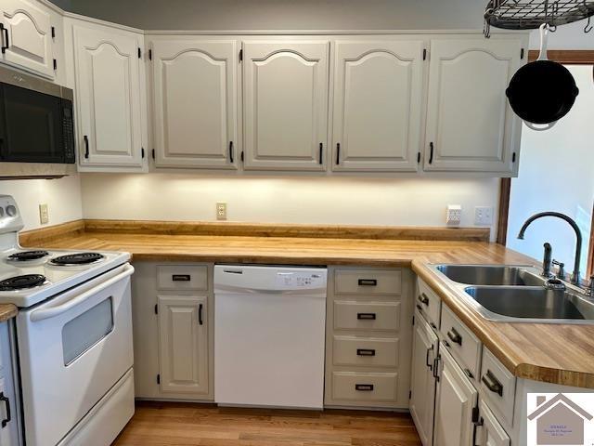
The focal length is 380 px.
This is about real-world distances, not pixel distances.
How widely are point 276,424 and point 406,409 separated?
0.73m

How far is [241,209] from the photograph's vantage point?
2.59 m

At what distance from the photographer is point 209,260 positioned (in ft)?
6.69

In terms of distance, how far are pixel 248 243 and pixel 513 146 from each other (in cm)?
165

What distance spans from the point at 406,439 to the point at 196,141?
1.99 metres

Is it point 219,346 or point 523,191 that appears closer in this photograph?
point 219,346

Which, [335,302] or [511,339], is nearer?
[511,339]

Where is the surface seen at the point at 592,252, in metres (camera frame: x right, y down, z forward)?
(2.05, 0.20, 2.66)

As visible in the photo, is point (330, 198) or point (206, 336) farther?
point (330, 198)

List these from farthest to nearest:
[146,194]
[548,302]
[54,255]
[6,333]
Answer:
[146,194] → [54,255] → [548,302] → [6,333]

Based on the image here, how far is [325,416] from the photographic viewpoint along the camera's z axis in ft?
6.97

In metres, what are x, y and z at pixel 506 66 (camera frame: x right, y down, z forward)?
(1.17, -0.88, 2.14)

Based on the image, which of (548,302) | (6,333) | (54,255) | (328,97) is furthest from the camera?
(328,97)

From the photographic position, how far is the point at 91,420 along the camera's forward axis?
1.65m

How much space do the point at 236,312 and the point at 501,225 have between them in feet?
5.88

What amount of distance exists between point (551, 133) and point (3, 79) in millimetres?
3564

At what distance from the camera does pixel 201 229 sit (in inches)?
102

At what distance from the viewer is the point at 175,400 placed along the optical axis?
2.20 m

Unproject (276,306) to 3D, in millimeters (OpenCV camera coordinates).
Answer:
(-111, 442, 2037)

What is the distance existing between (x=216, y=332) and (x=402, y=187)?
57.8 inches

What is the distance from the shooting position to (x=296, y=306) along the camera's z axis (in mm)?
2041

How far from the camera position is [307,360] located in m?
2.08

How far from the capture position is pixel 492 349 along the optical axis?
1.05 m
